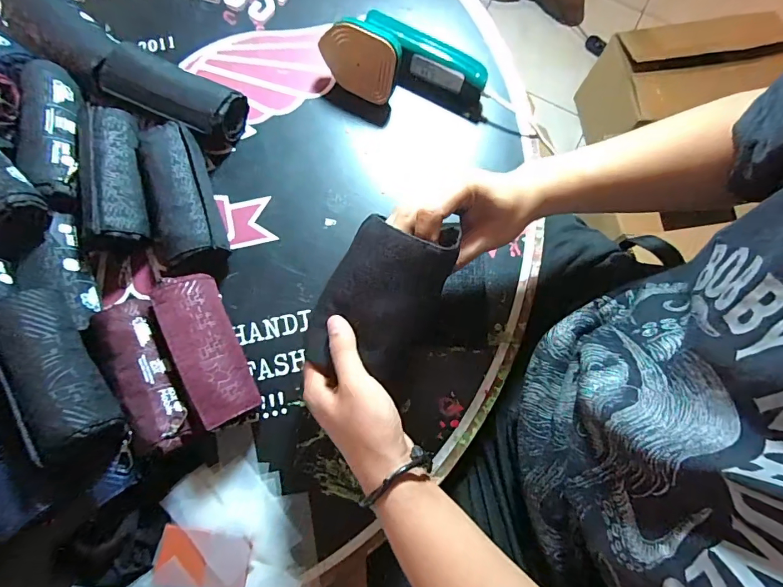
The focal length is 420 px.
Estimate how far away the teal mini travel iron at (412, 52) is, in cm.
47.9
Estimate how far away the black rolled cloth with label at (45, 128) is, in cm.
43.8
